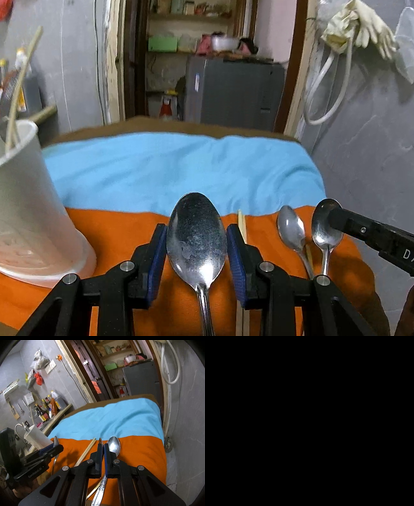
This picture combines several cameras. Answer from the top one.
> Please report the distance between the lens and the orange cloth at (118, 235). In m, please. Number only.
0.169
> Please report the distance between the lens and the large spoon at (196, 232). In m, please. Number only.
0.112
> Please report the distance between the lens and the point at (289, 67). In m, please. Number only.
0.715
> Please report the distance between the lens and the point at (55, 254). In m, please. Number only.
0.095
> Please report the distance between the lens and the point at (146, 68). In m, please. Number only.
1.606
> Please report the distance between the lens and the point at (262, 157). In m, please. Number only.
0.295
